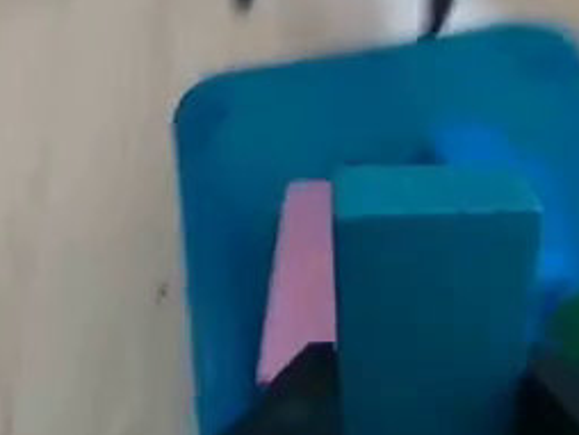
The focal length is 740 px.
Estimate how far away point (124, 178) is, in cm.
28.3
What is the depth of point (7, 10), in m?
0.331
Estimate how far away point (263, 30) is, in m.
0.316
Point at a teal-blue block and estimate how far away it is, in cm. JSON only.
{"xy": [438, 224], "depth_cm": 8.2}
